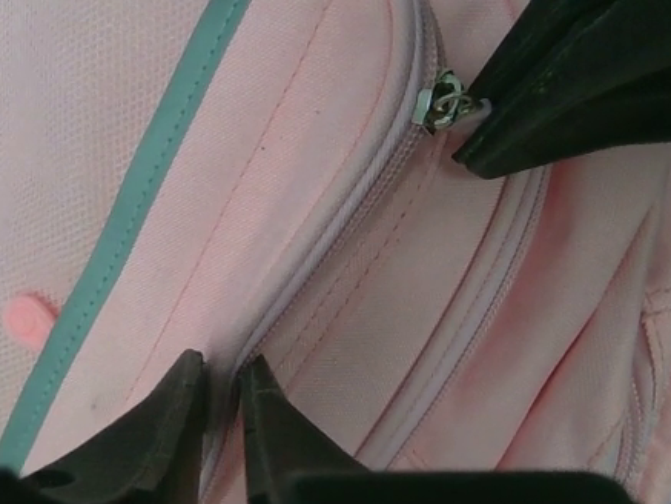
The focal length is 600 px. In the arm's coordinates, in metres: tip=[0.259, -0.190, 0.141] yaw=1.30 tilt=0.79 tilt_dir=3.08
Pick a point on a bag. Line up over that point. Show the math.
Bag: at (261, 157)
Going straight down, the gripper lands at: (224, 362)
Gap right in the image ≈ 0.010 m
Gap up in the image ≈ 0.050 m
Image right, in the arm's axes = (cos(yaw), sin(yaw)) = (cos(1.30), sin(1.30)) = (0.267, 0.964)
Image up, in the arm's axes = (-sin(yaw), cos(yaw)) = (-0.964, 0.267)
Move = gap right * image right + gap up * image up = 0.010 * (0.267, 0.964) + 0.050 * (-0.964, 0.267) = (-0.046, 0.023) m
New position = tip + move = (0.259, -0.190) + (-0.046, 0.023) = (0.213, -0.167) m
Distance to move = sqrt((-0.046)^2 + 0.023^2) = 0.051 m
Lined up already (within 0.02 m)? 0.051 >= 0.02, so no
